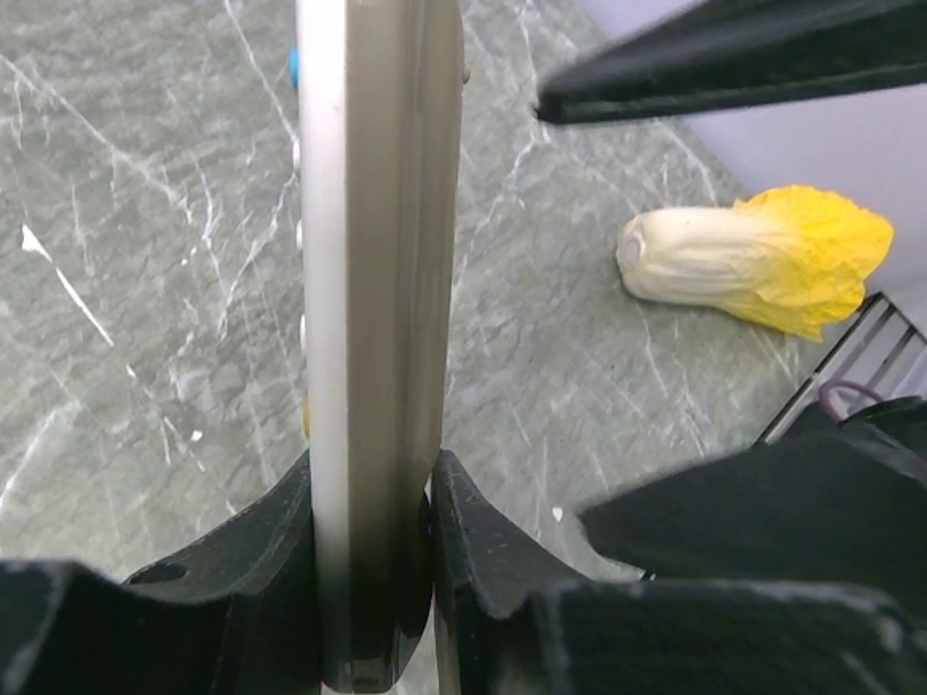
Q1. Would you mind estimating how wide the yellow leafy vegetable at (784,259) is?
A1. Looks like 4.2 in.

Q2. how long the yellow leafy vegetable at (784,259) in real life
A2. Looks like 7.5 in.

